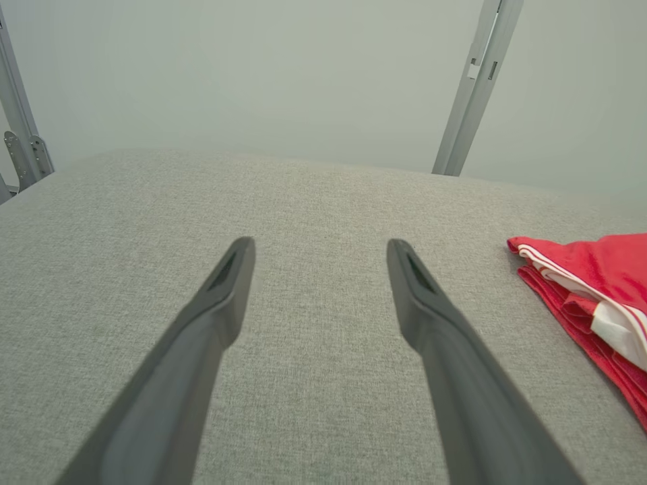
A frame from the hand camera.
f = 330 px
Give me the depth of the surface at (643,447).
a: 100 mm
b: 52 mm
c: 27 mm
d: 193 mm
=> d
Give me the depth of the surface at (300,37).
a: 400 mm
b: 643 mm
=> b
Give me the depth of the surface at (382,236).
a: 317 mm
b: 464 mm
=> a
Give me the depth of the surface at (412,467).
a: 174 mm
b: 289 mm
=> a
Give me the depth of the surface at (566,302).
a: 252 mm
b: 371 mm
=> a
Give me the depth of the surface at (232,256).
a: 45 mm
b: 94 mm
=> b
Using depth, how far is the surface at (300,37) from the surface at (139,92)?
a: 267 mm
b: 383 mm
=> b
